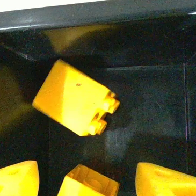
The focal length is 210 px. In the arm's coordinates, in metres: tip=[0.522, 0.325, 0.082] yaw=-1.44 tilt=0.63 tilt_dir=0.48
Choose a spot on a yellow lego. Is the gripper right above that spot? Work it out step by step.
Yellow lego: pixel (84, 195)
Spot straight below the gripper: (108, 155)
Gap right in the image: about -0.010 m
Gap up in the image: about -0.019 m
Image right, in the arm's axes = (cos(yaw), sin(yaw)) = (cos(-1.44), sin(-1.44)) = (0.130, -0.991)
Image up, in the arm's axes = (-sin(yaw), cos(yaw)) = (0.991, 0.130)
Move = gap right * image right + gap up * image up = -0.010 * (0.130, -0.991) + (-0.019) * (0.991, 0.130) = (-0.020, 0.007) m
Goal = tip + move = (0.522, 0.325) + (-0.020, 0.007) = (0.502, 0.332) m
Length of the move = sqrt((-0.020)^2 + 0.007^2) = 0.021 m
Lined up (within 0.02 m)? 0.021 >= 0.02, so no
